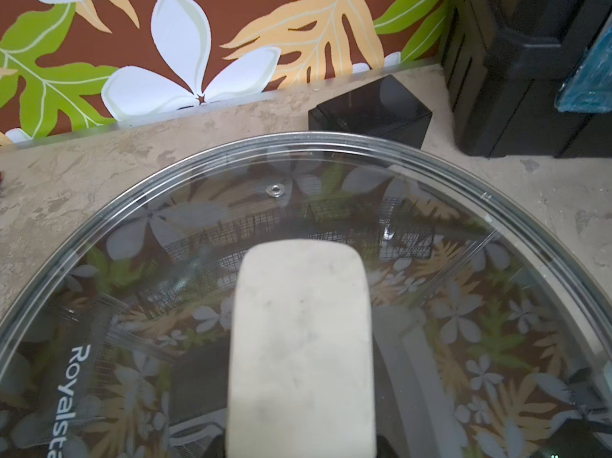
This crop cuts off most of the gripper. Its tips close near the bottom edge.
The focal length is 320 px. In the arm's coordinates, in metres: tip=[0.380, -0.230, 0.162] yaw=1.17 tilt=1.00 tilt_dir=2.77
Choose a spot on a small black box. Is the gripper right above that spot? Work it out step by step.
Small black box: pixel (377, 110)
Spot straight below the gripper: (304, 454)
Gap right in the image ≈ 0.069 m
Gap up in the image ≈ 0.281 m
Image right, in the arm's axes = (cos(yaw), sin(yaw)) = (cos(1.17), sin(1.17)) = (0.390, 0.921)
Image up, in the arm's axes = (-sin(yaw), cos(yaw)) = (-0.921, 0.390)
Move = gap right * image right + gap up * image up = 0.069 * (0.390, 0.921) + 0.281 * (-0.921, 0.390) = (-0.232, 0.173) m
Goal = tip + move = (0.380, -0.230) + (-0.232, 0.173) = (0.148, -0.057) m
Distance to move = sqrt((-0.232)^2 + 0.173^2) = 0.289 m
Lined up (within 0.02 m)? 0.289 >= 0.02, so no
